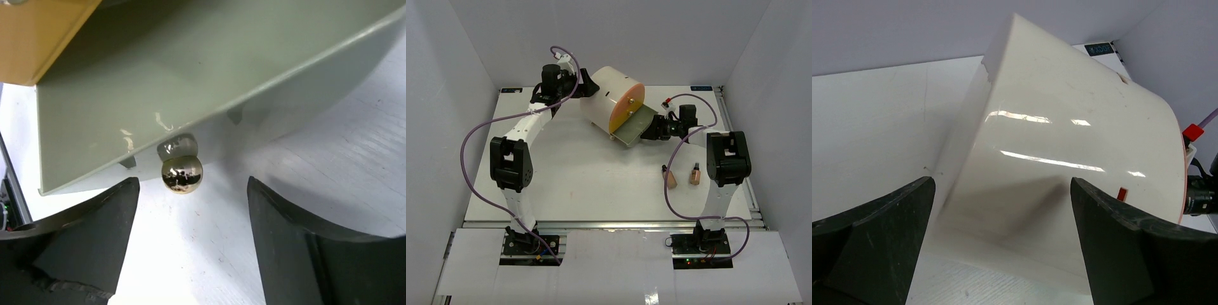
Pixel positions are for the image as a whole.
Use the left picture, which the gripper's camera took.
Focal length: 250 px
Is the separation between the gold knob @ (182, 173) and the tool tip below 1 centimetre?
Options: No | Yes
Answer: No
